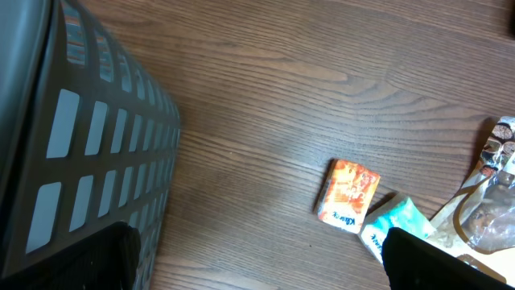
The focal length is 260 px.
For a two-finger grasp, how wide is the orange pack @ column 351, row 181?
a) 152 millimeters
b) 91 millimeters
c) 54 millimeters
c) 54 millimeters

